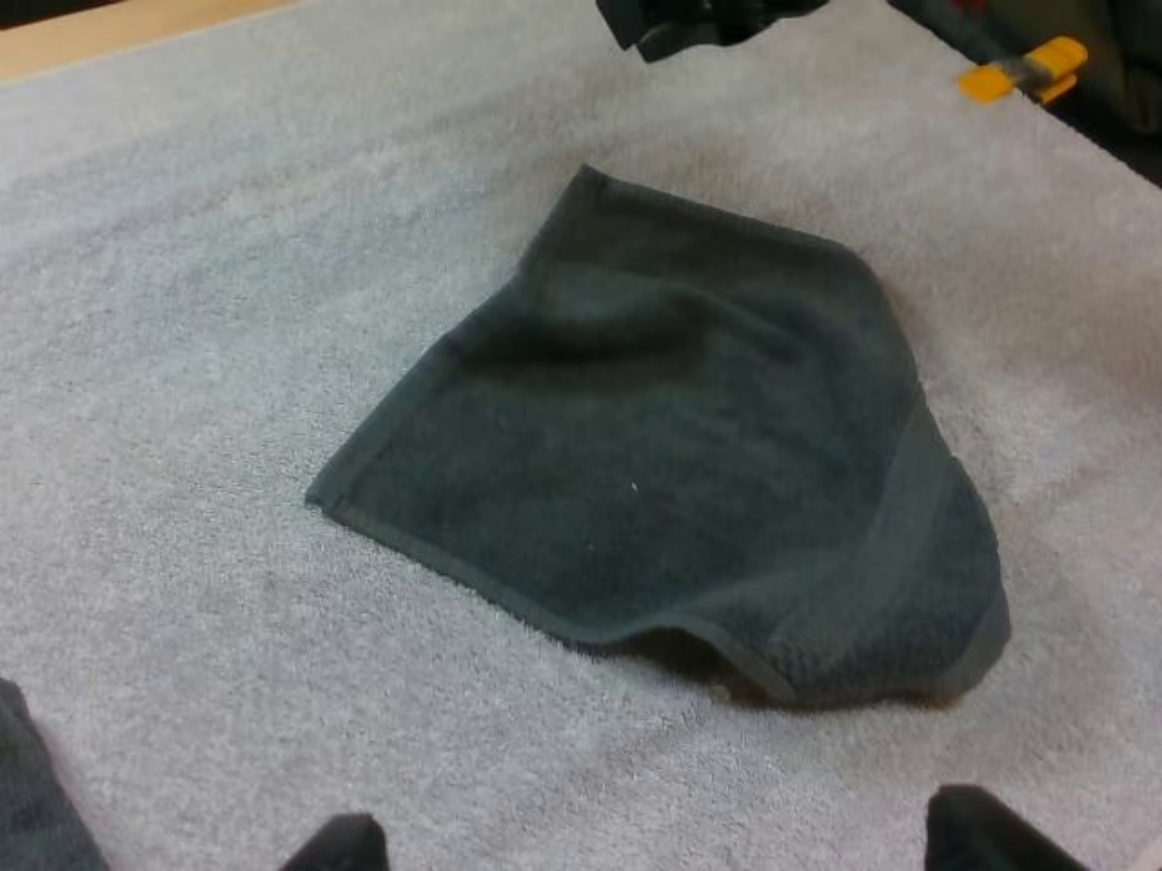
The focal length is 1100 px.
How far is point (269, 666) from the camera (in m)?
0.37
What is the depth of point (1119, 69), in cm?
85.8
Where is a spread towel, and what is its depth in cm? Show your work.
Position in the image: (674, 452)
Endpoints: (423, 357), (994, 532)
Apparent span = √((994 − 423)² + (532 − 357)²) = 597 px
Actual span ≈ 23.4 cm
Distance = focal length × actual span ÷ apparent span = 1100 × 23.4 ÷ 597 = 43.1 cm
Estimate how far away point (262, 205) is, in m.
0.48
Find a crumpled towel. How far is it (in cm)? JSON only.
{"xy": [20, 792], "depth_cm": 30.9}
